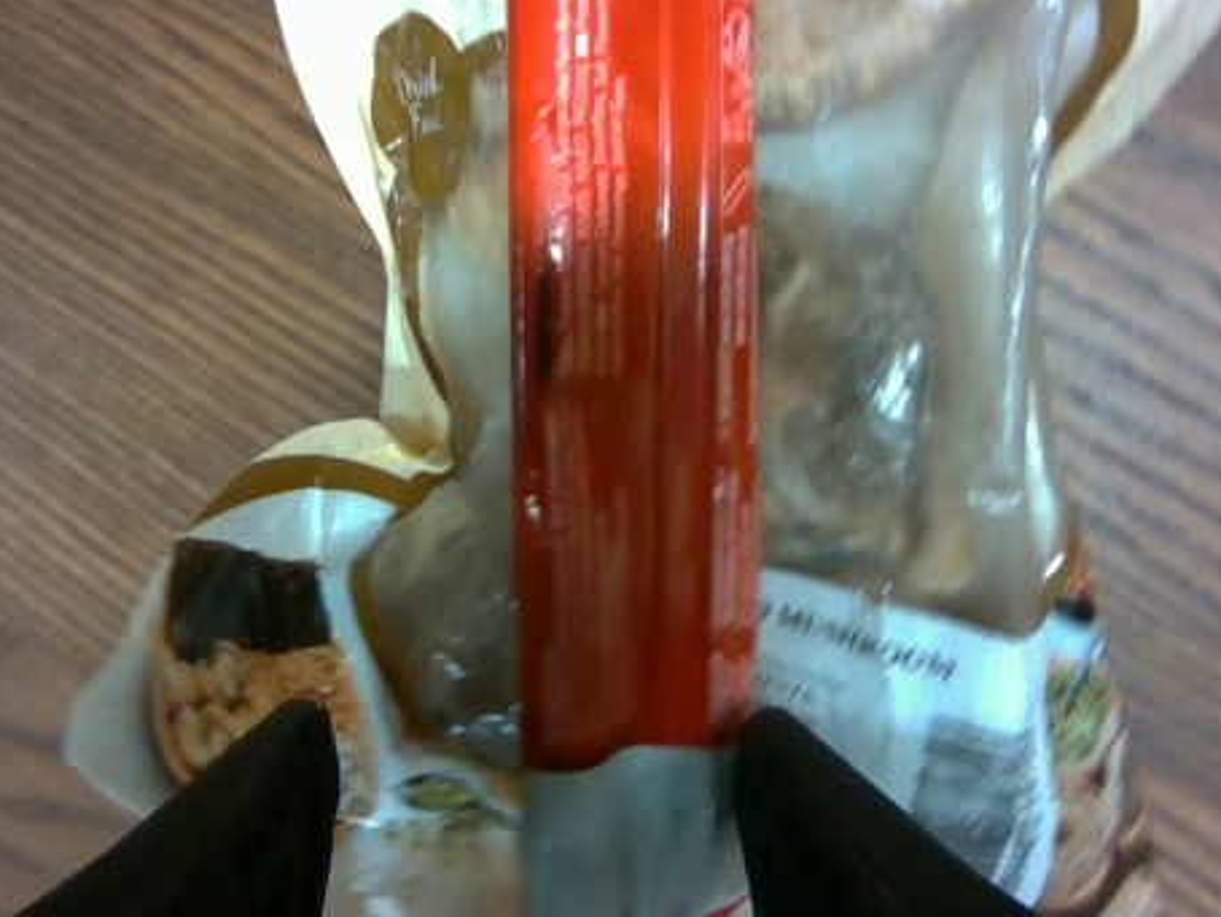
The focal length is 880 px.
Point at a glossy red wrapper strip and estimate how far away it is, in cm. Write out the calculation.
Location: (633, 28)
Opposite edges: (515, 360), (754, 357)
Span in pixels = sqrt((754 - 515)^2 + (360 - 357)^2) = 239 px
Real span: about 2.5 cm
Depth = focal length * real span / span in pixels = 880 * 2.5 / 239 = 9.2 cm
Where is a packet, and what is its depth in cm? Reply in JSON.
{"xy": [913, 68], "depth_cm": 9.8}
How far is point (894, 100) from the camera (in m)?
0.098
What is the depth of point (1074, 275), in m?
0.124
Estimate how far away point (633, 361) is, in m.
0.087
